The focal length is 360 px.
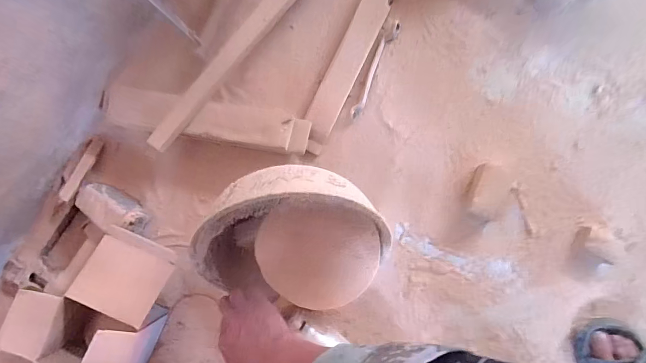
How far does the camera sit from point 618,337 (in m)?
0.583

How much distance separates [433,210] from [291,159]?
0.859ft

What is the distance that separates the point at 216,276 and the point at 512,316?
0.492m

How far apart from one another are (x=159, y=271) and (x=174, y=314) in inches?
4.94

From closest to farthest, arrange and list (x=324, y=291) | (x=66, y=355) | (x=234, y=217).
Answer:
(x=234, y=217)
(x=324, y=291)
(x=66, y=355)

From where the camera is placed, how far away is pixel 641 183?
603 millimetres

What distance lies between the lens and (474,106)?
2.087 feet

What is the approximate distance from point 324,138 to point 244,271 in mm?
262

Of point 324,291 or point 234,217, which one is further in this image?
point 324,291

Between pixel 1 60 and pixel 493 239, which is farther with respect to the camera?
pixel 493 239

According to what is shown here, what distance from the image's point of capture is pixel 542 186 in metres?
0.622

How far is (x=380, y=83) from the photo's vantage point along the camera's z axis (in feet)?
2.128

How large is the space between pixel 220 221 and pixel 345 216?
171mm

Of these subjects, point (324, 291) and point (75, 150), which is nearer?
point (324, 291)

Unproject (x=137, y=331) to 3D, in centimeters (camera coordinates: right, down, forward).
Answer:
(-27.6, 22.3, 54.2)

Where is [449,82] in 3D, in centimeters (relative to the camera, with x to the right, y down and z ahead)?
(22.2, -17.3, 63.9)

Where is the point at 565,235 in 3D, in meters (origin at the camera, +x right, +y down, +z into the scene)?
(0.406, 0.091, 0.609)

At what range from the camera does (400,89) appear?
645 millimetres

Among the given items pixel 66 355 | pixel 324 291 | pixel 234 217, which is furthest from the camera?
pixel 66 355

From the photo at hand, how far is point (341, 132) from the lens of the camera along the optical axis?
646 mm

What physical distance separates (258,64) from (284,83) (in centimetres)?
6.0

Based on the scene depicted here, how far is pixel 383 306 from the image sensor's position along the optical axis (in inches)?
24.62

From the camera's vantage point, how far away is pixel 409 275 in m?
0.625
